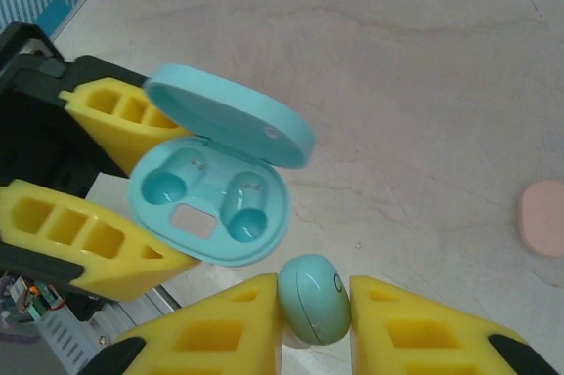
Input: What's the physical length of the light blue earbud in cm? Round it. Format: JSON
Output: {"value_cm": 2}
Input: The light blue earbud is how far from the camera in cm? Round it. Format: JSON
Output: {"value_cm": 8}
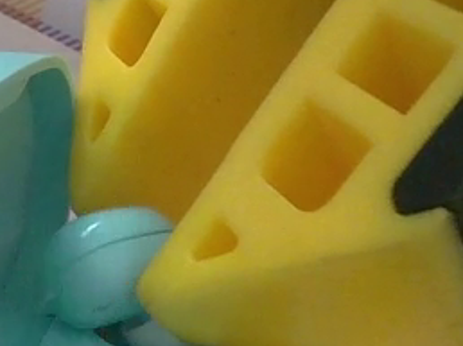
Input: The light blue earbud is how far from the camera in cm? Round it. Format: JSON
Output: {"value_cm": 9}
